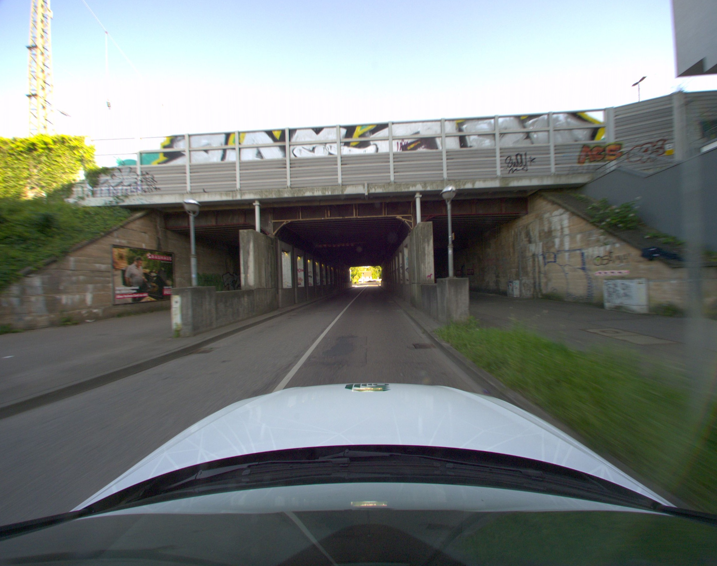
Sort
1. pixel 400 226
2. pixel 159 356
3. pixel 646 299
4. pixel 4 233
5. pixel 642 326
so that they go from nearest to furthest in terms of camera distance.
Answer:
pixel 159 356 → pixel 642 326 → pixel 646 299 → pixel 4 233 → pixel 400 226

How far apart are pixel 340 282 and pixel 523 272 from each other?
2979cm

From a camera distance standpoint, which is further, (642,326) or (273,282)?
(273,282)

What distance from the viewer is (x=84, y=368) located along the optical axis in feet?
16.6

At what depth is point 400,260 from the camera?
20.1 metres

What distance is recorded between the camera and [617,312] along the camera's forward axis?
833 cm

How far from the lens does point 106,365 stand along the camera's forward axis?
518 cm

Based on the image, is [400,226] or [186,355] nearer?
[186,355]

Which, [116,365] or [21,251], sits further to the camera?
[21,251]

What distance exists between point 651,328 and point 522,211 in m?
9.59

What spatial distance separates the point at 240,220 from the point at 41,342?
921 cm

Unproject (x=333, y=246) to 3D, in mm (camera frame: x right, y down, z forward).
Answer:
(-2619, -3077, 23604)

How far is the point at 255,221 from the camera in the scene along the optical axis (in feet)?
48.8

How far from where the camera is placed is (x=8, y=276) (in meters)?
8.44

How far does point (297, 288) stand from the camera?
18.4 m

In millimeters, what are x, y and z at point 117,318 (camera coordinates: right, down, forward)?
(-11000, 1619, 11988)

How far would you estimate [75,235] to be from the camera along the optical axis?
11.0 m

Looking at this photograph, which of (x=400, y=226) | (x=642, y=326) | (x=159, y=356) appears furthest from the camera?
(x=400, y=226)

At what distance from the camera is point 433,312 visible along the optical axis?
930 cm

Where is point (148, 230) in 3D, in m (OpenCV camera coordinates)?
(-11.12, -2.59, 13.87)

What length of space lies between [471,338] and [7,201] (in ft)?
61.8

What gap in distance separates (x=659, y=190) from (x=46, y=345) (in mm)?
18752

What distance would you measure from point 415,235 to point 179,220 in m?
13.0
